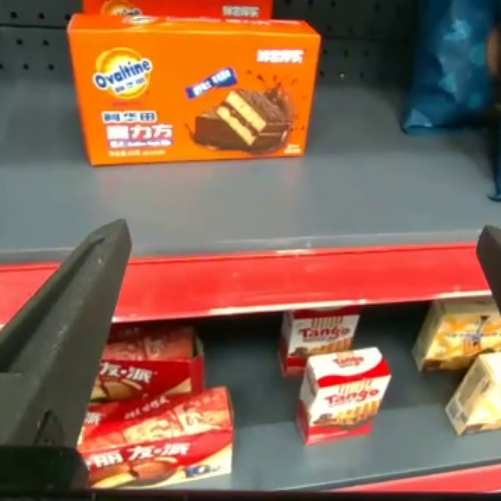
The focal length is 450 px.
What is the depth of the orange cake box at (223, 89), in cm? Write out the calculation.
Actual size ≈ 17.2 cm
Endpoints: (77, 89), (313, 89)
Size in the image = 313 − 77 = 236 px
Depth = focal length × actual size / size in the image = 450 × 17.2 / 236 = 32.8 cm
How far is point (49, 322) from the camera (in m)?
0.084
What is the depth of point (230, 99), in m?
0.339
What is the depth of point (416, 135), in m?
0.443
